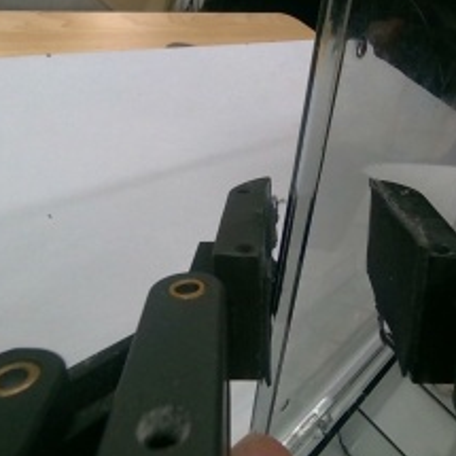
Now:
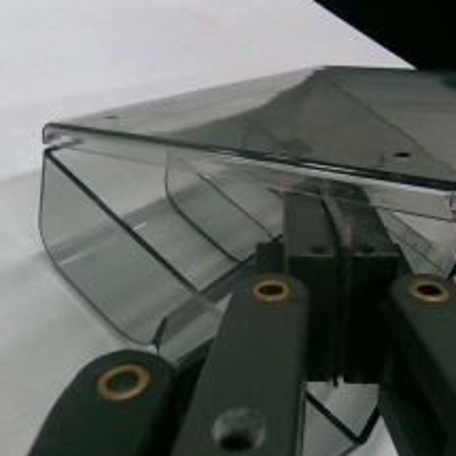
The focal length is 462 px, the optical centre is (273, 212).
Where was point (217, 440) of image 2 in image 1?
on the gripper
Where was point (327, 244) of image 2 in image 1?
on the gripper
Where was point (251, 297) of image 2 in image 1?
on the gripper
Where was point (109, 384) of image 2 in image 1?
on the gripper
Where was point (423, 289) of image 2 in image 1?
on the gripper
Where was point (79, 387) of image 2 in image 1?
on the gripper
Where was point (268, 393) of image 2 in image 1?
on the gripper
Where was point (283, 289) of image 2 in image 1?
on the gripper
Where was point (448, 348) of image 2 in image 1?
on the gripper
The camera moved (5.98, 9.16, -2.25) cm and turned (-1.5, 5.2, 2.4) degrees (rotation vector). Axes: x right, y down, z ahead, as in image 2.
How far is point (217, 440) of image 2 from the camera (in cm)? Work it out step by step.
Match in image 1: it moves with the camera, so can't triangulate
Depth by eye: about 4.8 cm
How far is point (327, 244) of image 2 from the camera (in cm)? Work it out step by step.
Match in image 1: it moves with the camera, so can't triangulate
Depth by eye: about 8.7 cm
